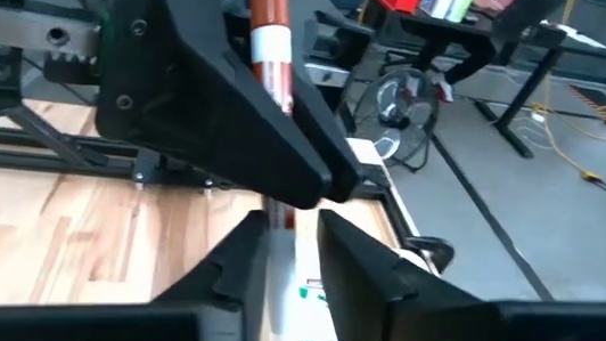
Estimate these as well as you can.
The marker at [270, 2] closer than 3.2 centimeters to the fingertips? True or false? false
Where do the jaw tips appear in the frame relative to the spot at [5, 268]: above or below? above
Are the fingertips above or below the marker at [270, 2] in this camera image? below
